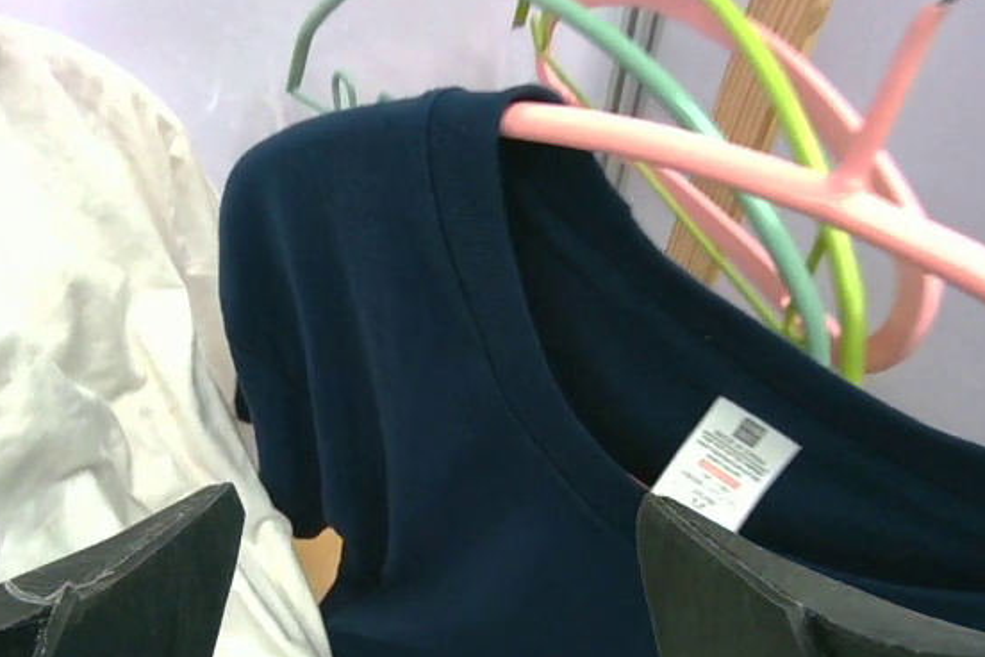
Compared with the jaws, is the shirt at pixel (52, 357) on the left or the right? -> left
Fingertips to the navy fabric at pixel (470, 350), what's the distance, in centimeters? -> ~7.6 cm
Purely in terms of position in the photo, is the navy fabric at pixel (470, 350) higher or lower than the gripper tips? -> higher
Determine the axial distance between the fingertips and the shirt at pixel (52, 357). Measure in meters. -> ~0.127 m
